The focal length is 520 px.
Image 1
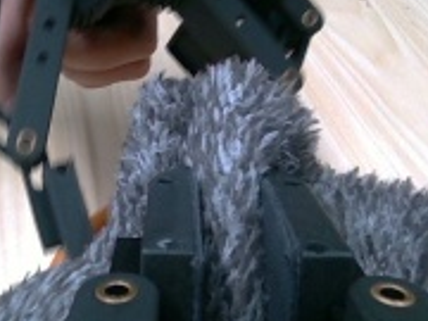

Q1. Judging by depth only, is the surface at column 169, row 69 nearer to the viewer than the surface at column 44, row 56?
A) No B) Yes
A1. A) No

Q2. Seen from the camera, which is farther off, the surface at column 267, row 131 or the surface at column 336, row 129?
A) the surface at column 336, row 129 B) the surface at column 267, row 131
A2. A) the surface at column 336, row 129

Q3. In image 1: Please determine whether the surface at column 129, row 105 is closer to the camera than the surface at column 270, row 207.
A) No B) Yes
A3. A) No

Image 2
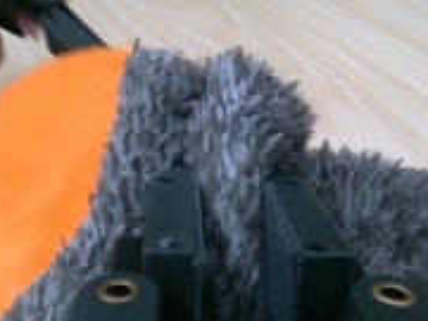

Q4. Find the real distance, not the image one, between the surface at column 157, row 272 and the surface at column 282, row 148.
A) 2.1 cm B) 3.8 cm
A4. B) 3.8 cm

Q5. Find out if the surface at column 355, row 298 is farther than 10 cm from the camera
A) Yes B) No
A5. B) No

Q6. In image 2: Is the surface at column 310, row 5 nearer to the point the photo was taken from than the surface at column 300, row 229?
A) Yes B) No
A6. B) No

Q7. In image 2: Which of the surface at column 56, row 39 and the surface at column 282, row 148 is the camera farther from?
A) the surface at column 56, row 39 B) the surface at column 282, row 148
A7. A) the surface at column 56, row 39

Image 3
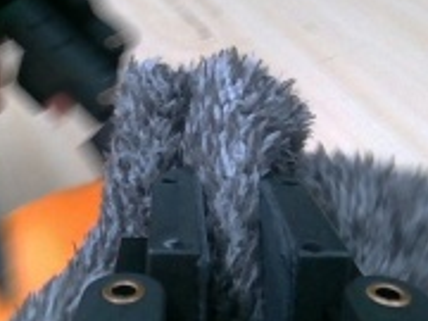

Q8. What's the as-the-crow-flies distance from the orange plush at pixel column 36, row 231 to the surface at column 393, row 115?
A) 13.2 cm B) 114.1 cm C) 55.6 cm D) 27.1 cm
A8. D) 27.1 cm

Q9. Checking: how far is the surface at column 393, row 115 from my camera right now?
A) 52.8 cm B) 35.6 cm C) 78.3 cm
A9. B) 35.6 cm

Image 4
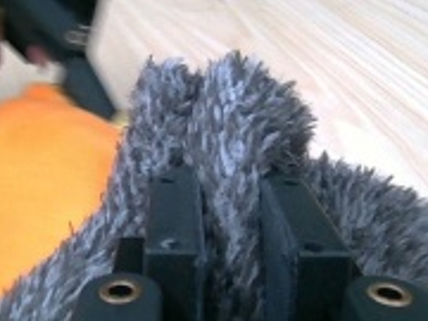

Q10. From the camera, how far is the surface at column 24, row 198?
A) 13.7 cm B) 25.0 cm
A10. A) 13.7 cm

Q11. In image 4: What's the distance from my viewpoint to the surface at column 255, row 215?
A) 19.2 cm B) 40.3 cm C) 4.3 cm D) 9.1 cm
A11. D) 9.1 cm

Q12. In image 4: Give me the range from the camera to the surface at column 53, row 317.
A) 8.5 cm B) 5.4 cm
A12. A) 8.5 cm

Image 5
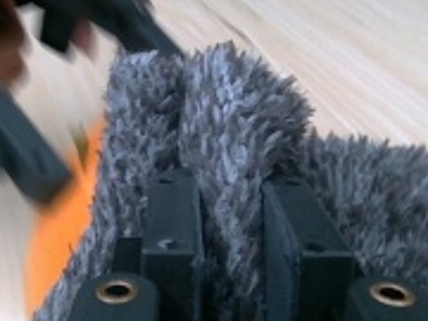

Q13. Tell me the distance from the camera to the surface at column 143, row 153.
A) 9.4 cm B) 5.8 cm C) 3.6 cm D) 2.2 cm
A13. A) 9.4 cm

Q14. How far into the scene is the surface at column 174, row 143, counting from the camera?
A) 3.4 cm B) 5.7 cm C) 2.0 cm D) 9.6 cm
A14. D) 9.6 cm

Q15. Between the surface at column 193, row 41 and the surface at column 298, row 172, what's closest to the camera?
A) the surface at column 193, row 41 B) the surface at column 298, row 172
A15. B) the surface at column 298, row 172

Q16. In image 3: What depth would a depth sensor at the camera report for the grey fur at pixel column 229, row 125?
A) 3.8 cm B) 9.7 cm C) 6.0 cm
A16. B) 9.7 cm

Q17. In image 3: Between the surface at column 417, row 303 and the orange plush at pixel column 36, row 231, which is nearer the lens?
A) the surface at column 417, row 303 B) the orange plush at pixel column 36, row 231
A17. A) the surface at column 417, row 303

